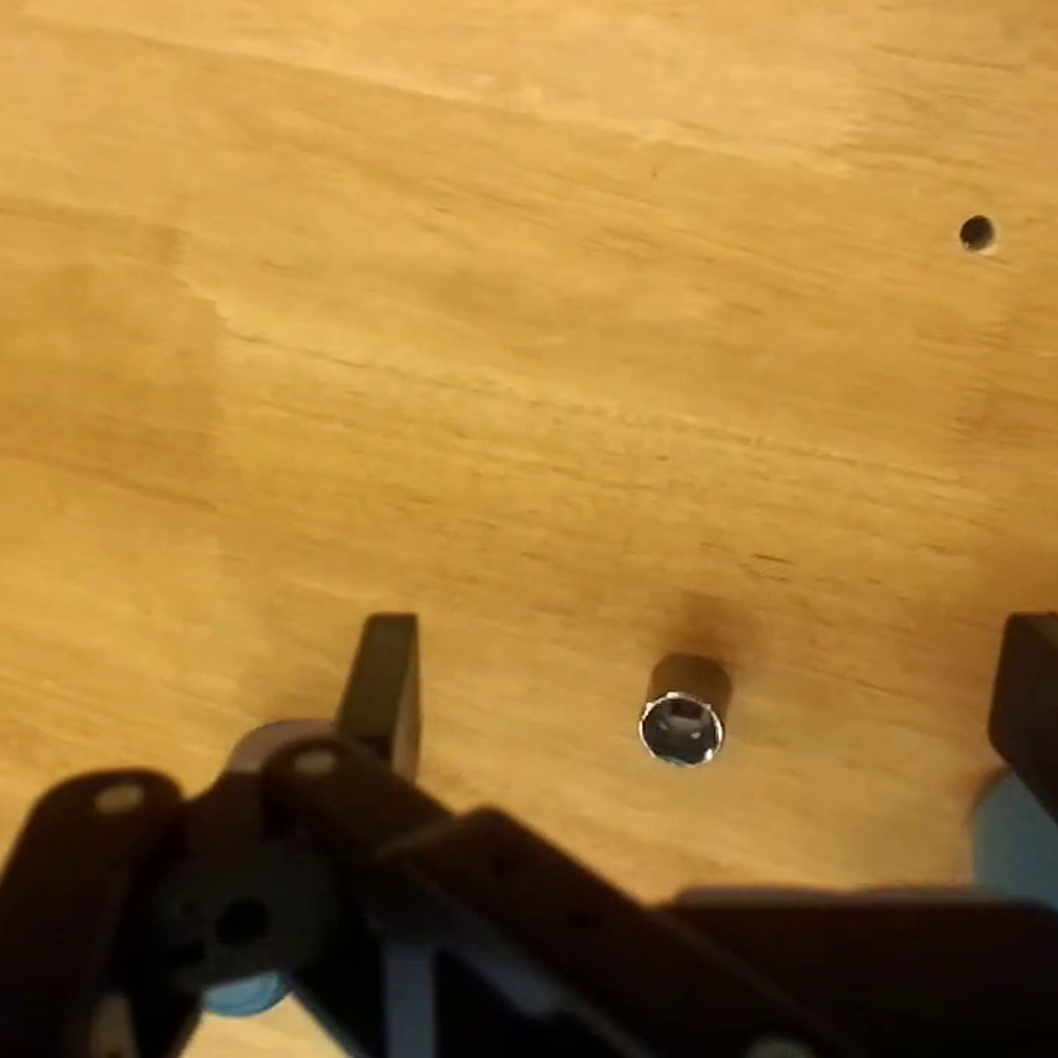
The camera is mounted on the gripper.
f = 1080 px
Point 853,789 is 0.0 inches above the tabletop.
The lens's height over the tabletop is 12.9 inches.
